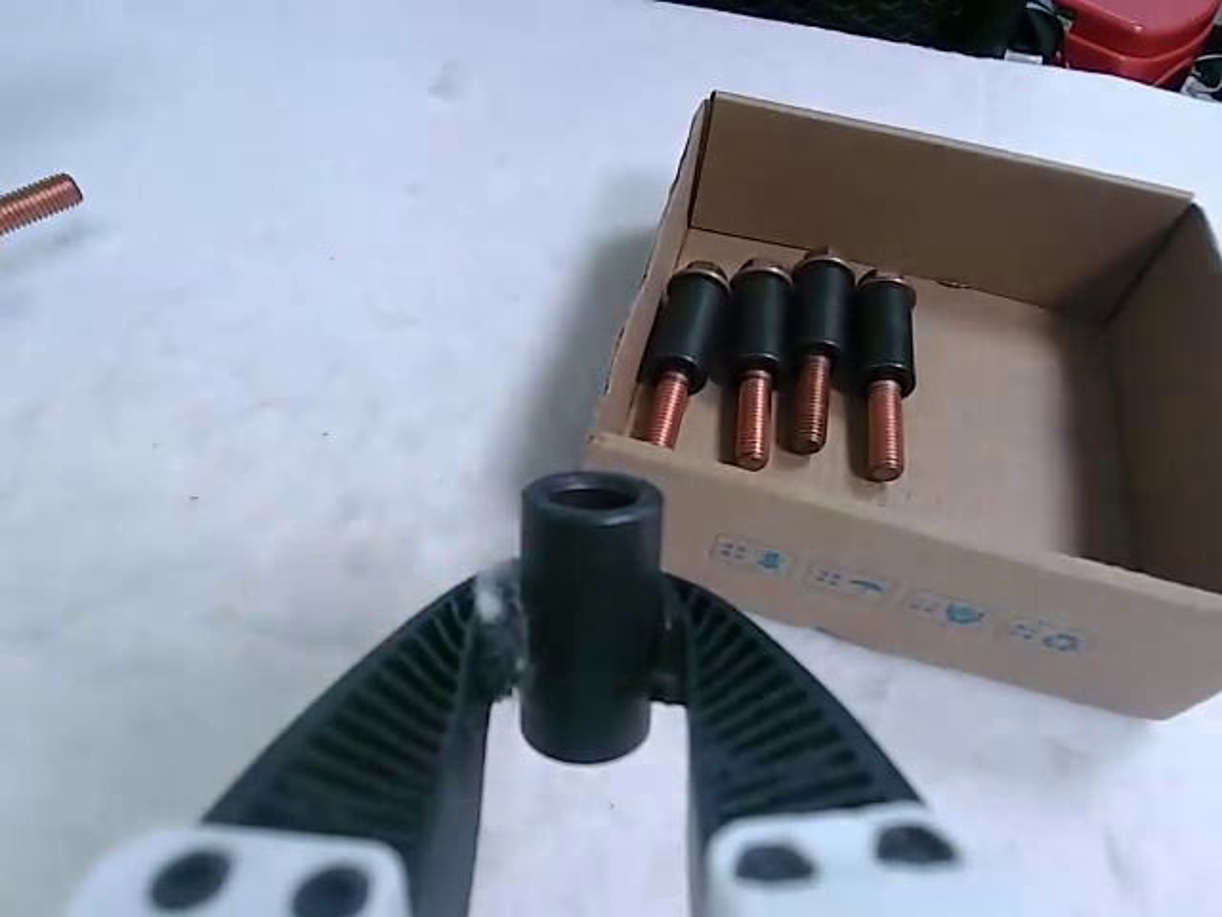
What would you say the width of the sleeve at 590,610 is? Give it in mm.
21 mm
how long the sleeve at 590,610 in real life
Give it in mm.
42 mm
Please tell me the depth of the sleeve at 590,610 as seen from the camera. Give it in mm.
117 mm
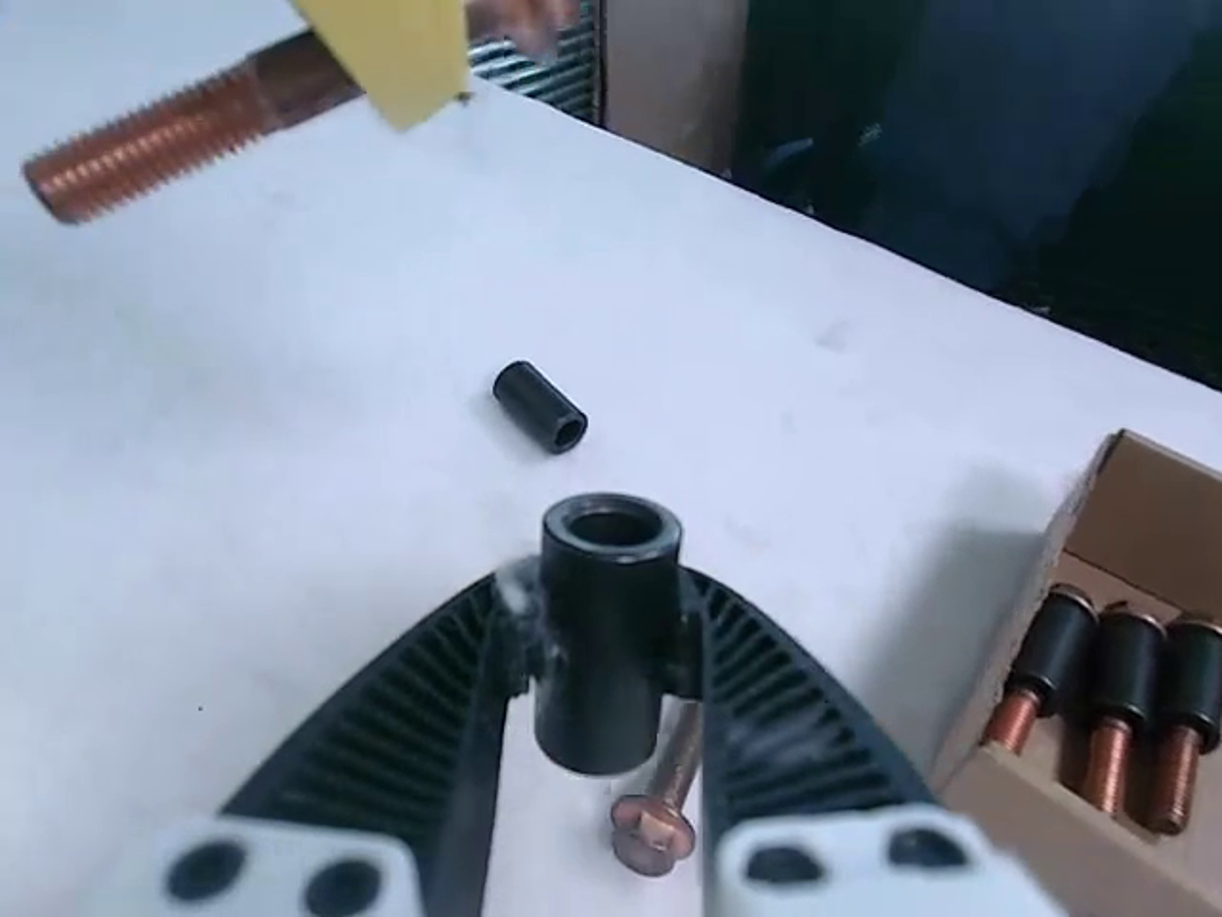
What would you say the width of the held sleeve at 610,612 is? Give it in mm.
19 mm
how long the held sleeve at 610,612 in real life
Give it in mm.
41 mm
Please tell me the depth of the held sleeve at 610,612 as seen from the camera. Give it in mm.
116 mm
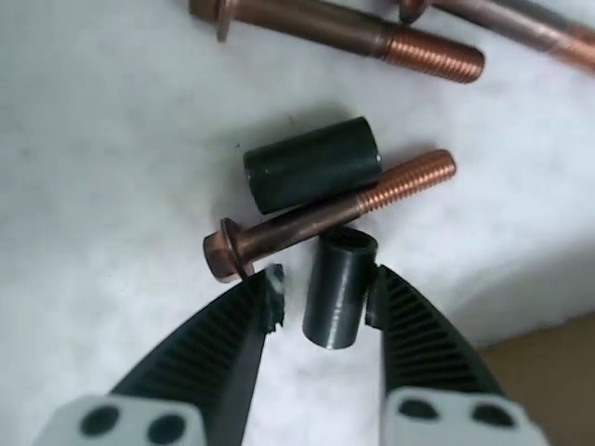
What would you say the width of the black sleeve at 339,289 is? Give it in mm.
17 mm
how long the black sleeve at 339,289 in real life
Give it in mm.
36 mm
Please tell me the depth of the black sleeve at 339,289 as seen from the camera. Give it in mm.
118 mm
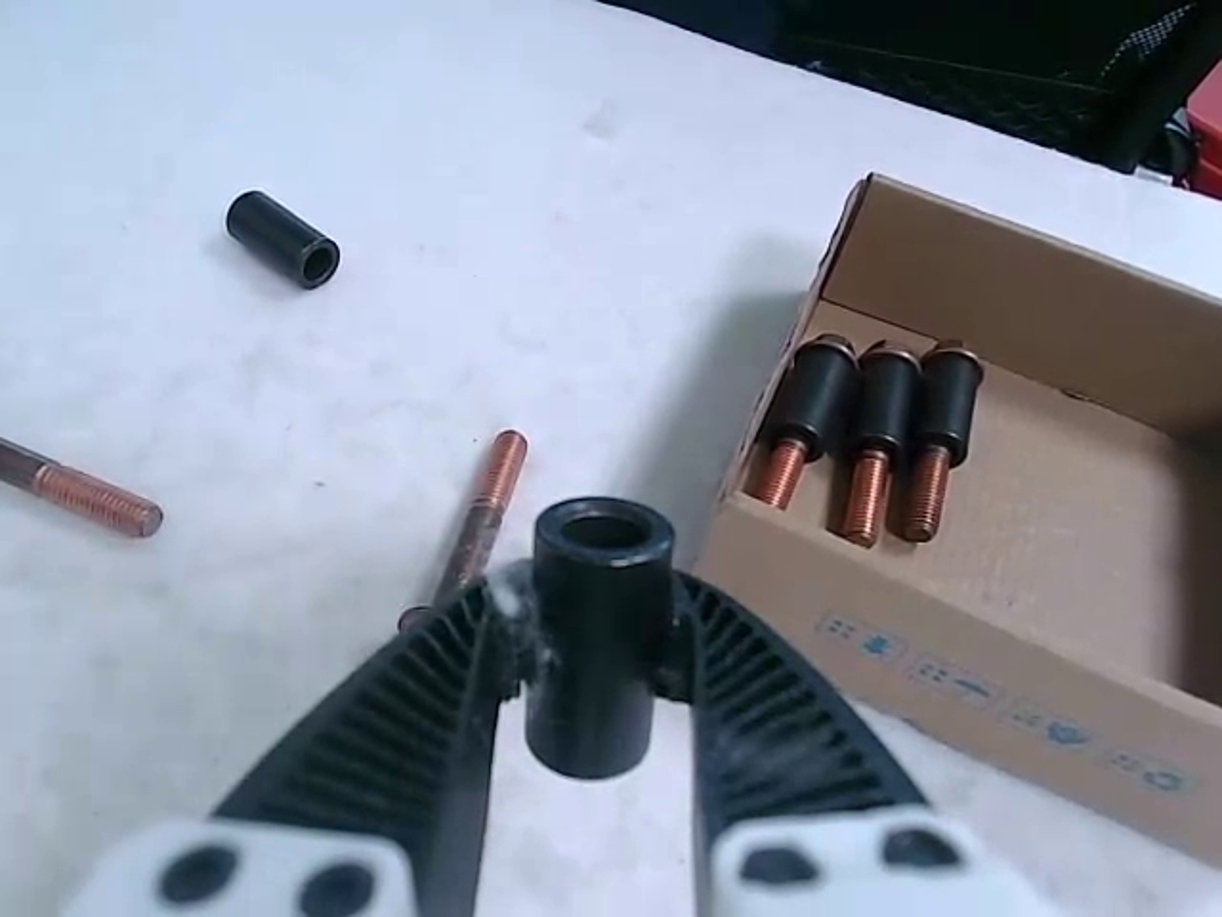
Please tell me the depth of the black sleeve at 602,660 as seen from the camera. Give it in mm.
121 mm
